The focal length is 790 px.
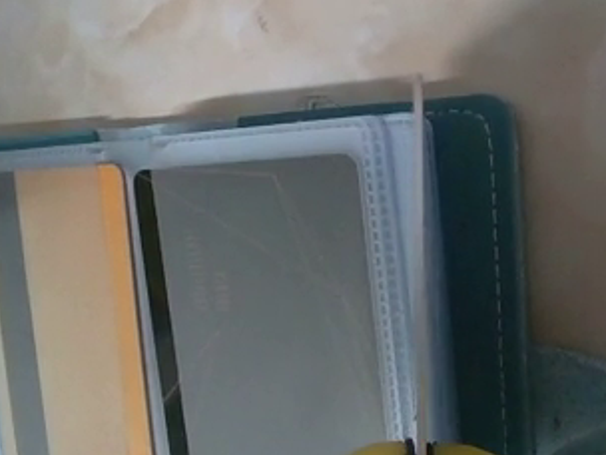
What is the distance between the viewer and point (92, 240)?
181mm

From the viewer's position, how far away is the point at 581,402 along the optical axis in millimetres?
121

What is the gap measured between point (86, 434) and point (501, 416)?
0.348 feet

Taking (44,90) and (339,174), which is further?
(44,90)

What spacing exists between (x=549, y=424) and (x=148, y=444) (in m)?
0.092

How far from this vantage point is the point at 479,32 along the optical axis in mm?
127

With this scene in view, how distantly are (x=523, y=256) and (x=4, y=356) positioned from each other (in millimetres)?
140

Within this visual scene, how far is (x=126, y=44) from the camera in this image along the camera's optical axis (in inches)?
7.10

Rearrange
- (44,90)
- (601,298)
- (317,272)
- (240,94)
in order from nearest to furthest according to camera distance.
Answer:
(601,298) < (317,272) < (240,94) < (44,90)

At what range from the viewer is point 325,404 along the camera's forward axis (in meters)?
0.144

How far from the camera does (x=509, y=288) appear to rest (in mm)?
124

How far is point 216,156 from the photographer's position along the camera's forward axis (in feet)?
0.501

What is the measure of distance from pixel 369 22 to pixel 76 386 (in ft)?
0.361

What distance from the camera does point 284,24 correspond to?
0.499ft

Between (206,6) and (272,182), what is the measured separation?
44 mm

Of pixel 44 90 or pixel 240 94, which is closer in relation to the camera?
pixel 240 94

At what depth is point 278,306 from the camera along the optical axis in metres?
0.148

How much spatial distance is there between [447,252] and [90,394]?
0.099 m

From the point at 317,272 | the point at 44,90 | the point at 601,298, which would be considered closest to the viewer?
the point at 601,298

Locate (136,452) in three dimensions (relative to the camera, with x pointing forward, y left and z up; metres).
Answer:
(0.182, 0.036, -0.049)

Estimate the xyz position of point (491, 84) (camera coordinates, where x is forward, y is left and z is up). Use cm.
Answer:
(12.7, -3.1, 2.4)

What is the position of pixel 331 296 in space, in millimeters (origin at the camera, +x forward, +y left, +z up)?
(140, -5, -12)

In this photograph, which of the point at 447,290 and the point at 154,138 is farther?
the point at 154,138
